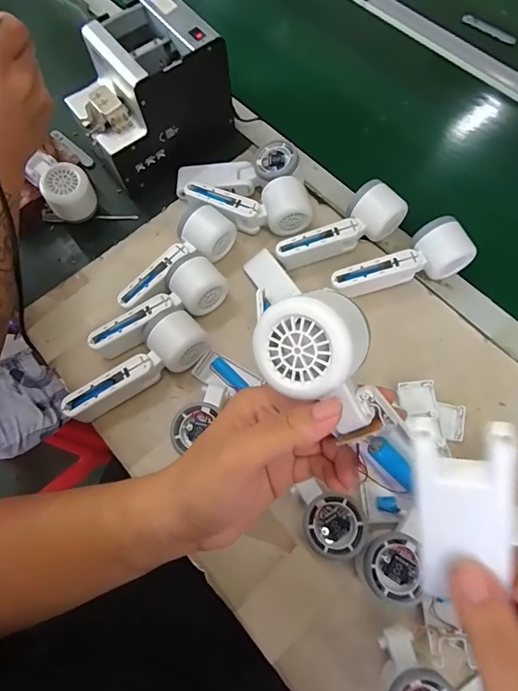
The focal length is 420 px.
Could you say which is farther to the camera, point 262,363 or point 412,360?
point 412,360

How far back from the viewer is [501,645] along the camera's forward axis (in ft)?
0.587

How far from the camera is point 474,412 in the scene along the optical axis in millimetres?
471

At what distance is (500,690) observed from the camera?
17.5cm

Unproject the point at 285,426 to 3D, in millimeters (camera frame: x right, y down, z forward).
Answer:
(14, 42, 221)

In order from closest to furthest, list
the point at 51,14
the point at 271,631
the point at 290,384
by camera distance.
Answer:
the point at 290,384, the point at 271,631, the point at 51,14

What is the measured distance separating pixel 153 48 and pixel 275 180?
215 mm

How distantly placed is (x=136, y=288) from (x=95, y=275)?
0.302 feet

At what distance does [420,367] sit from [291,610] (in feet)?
0.937

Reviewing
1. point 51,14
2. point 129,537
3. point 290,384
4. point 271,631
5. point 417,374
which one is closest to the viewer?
point 290,384

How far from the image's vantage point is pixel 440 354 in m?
0.496

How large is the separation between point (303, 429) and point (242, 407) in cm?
5.7

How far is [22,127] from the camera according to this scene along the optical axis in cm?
43.0

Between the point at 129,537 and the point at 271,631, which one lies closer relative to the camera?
the point at 129,537

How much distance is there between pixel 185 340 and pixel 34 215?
0.302 metres

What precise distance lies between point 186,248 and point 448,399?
1.151ft

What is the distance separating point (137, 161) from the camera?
1.800 ft

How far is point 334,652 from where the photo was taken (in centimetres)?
39.4

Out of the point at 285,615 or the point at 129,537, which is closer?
the point at 129,537

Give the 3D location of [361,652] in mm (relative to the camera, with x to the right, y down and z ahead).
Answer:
(94, 282, 391)

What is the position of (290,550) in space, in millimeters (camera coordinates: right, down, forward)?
(31, 204, 424)

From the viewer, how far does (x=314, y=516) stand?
391 mm

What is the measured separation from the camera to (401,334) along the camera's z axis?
49.8cm
